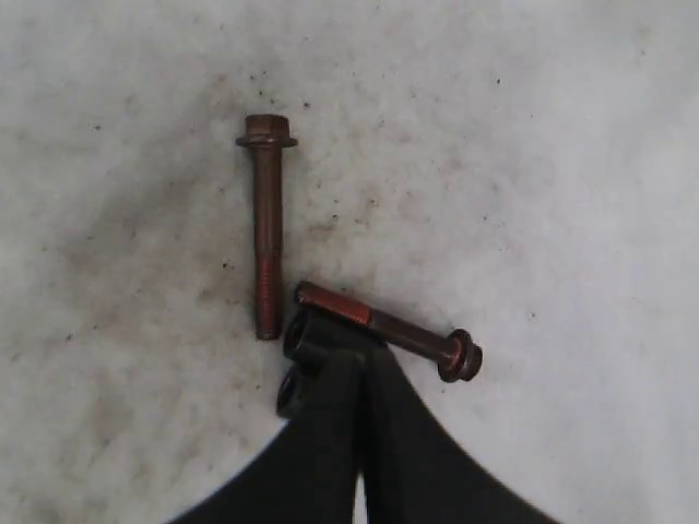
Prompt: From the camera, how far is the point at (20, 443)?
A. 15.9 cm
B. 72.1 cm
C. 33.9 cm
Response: A

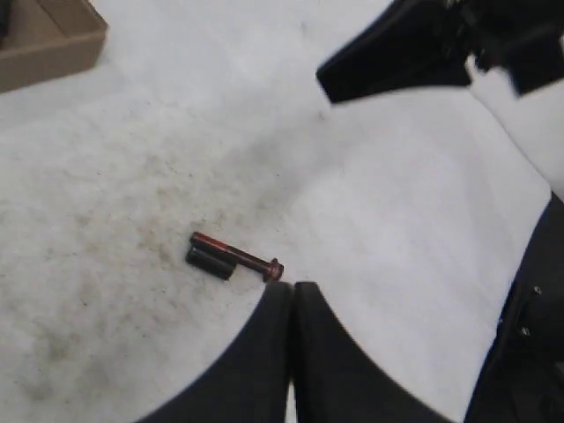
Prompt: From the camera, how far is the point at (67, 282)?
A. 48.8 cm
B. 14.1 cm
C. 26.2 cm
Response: C

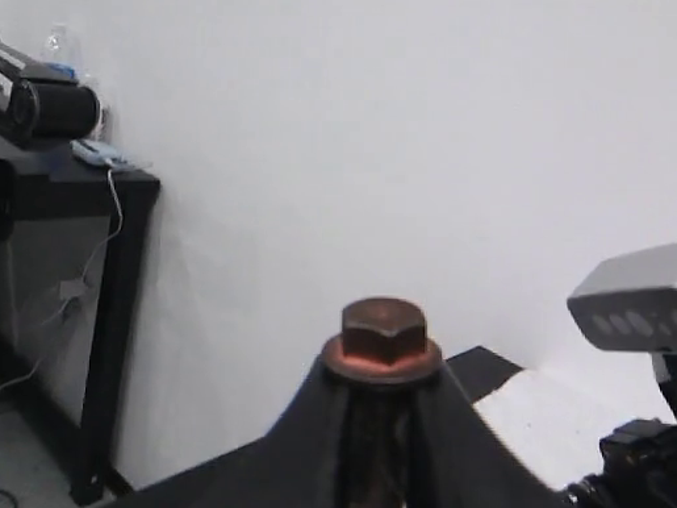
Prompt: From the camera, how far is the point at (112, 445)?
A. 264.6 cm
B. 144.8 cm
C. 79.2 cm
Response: B

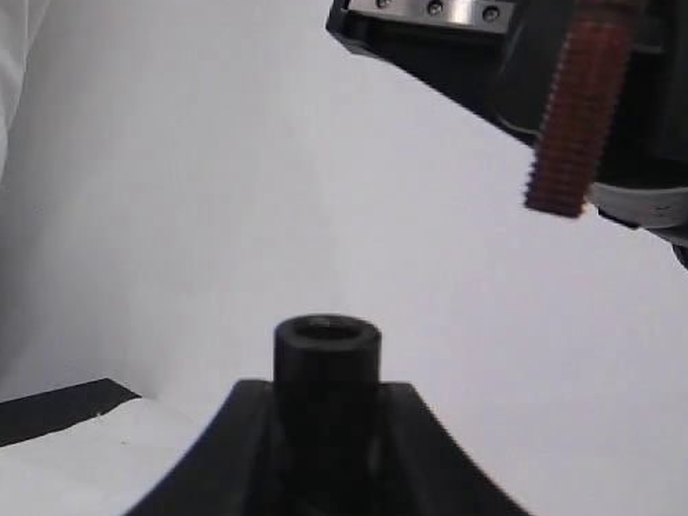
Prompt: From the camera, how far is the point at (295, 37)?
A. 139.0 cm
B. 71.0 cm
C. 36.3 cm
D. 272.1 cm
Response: B

